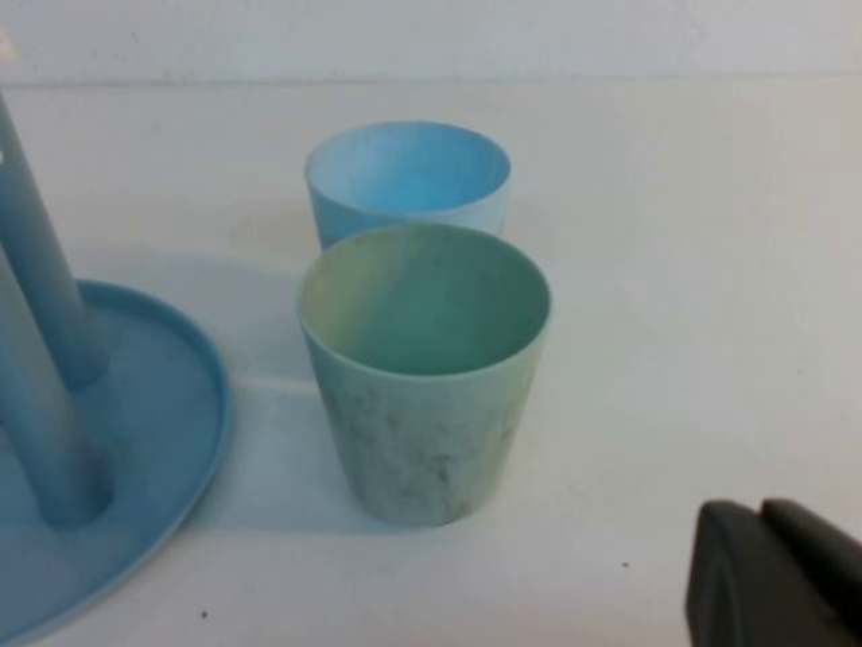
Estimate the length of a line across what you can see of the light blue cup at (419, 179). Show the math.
True size ~ 8.3 cm
Endpoints: (308, 189), (511, 172)
Apparent size = sqrt((511 - 308)**2 + (189 - 172)**2) = 204 px
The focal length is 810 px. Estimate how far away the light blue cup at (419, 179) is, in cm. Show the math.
Depth = focal length * true size / apparent size = 810 * 8.3 / 204 = 33.0 cm
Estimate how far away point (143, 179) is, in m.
0.463
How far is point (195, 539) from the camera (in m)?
0.284
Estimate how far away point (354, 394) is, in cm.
23.9
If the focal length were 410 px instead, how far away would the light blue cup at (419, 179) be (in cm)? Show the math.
Depth = focal length * true size / apparent size = 410 * 8.3 / 204 = 16.7 cm
